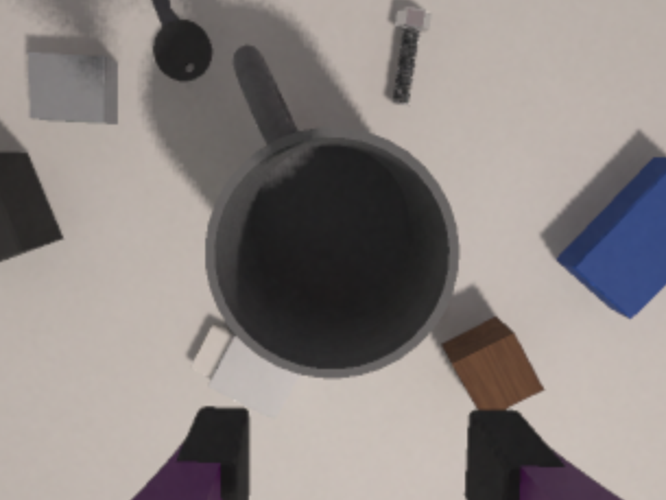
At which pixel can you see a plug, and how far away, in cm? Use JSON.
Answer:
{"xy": [243, 372], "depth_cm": 28.5}

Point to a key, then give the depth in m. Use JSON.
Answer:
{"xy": [177, 40], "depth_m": 0.272}

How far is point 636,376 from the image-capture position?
29.9 centimetres

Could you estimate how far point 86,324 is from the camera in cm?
29.3

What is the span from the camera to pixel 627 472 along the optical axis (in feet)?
1.002

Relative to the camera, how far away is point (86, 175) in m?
0.283

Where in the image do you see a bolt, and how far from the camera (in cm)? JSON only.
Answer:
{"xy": [409, 44], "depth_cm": 26.8}

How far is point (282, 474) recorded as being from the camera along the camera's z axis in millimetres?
304

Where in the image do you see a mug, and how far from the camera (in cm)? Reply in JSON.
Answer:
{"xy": [328, 243], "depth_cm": 28.4}

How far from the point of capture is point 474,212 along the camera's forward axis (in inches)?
11.30

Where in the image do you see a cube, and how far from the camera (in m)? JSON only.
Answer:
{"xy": [492, 365], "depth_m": 0.268}

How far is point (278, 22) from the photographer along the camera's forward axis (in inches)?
10.81

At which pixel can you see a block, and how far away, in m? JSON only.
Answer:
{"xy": [647, 234], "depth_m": 0.267}

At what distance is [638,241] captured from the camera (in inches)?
10.54
